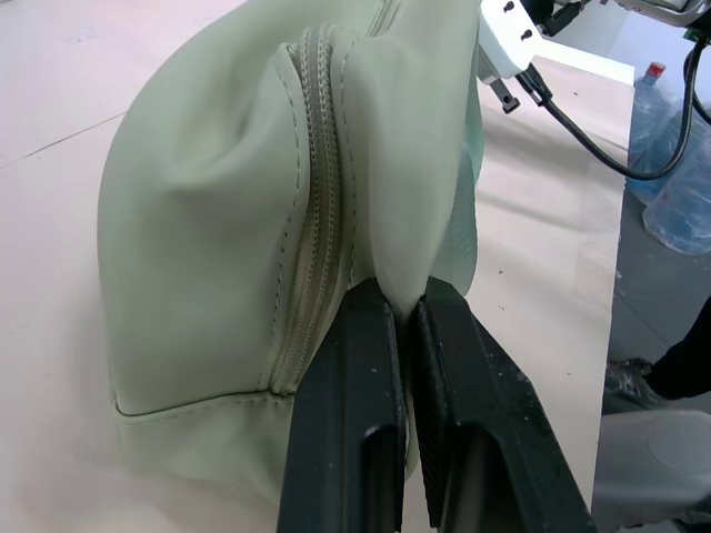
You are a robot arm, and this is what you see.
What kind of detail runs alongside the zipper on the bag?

A line of stitching

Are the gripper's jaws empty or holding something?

They are holding a pinched part of the bag.

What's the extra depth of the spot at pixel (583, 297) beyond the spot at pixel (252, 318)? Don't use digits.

Seven inches.

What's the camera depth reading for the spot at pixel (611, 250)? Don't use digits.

Twelve inches.

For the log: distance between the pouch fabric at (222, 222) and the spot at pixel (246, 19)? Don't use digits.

Two inches.

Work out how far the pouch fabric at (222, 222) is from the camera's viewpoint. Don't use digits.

Three inches.

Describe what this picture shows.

A black gripper pinches a pale green zippered bag on a light-coloured table, with a cable, clear plastic bottles and part of a person's leg off to the right.

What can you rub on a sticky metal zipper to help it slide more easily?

Candle wax or pencil graphite

